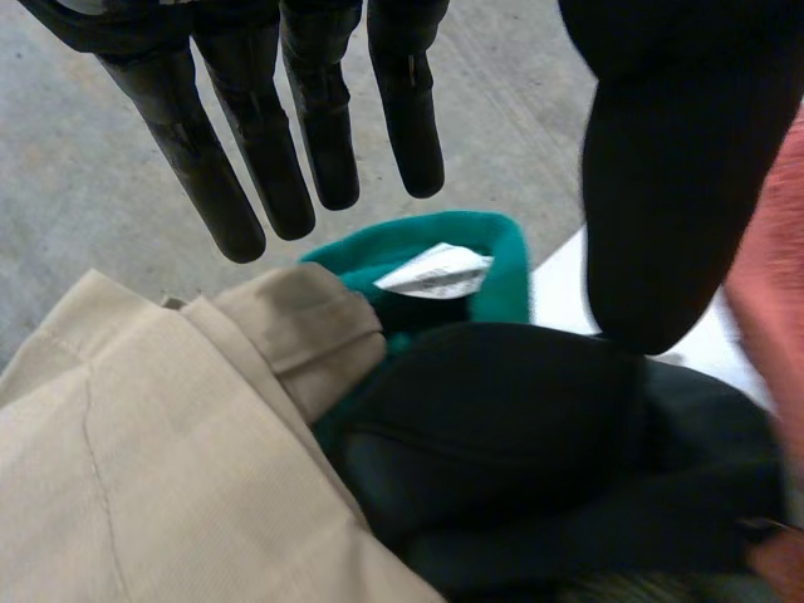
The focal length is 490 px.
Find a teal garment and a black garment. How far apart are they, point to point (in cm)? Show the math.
Teal garment: at (369, 254), depth ≈ 22.3 cm
Black garment: at (518, 457), depth ≈ 13.0 cm
Gap in the image plane ≈ 7.8 cm
Depth gap = 22.3 − 13.0 = 9.3 cm
Distance = √(gap in the image plane² + depth gap²) = √(7.8² + 9.3²) = 12.1 cm
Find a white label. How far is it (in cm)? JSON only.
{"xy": [445, 273], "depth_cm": 20.1}
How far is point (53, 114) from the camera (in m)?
0.46
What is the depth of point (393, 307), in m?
0.20
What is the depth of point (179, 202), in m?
0.49
